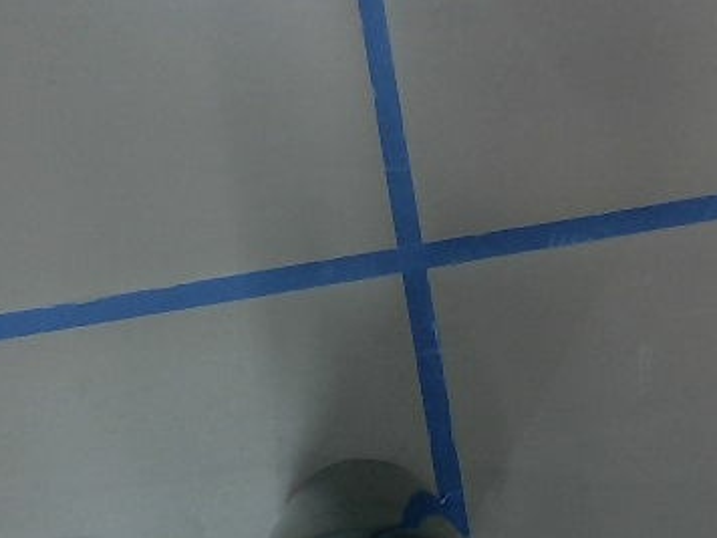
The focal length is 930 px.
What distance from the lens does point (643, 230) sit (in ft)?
1.193

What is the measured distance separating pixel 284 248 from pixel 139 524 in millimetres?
120

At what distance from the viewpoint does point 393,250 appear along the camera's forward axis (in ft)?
1.189

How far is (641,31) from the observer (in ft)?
1.213

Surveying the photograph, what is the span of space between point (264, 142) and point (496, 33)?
0.099 m

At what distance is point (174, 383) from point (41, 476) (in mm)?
62

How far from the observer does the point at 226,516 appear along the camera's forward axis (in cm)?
35.3

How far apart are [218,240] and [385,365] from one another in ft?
0.265

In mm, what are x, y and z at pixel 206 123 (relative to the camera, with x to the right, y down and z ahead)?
(-59, -56, 366)

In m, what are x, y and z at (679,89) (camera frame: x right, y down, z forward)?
(0.125, -0.069, 0.368)

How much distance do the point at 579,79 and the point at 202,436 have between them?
20.1 cm

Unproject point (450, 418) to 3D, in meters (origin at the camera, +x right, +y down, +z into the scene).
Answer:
(0.035, 0.058, 0.357)

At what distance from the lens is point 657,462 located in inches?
14.05

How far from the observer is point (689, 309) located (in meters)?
0.362

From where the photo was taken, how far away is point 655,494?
35.6 cm

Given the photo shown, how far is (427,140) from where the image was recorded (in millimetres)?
366

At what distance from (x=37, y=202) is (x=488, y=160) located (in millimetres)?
175

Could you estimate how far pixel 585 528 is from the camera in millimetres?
354
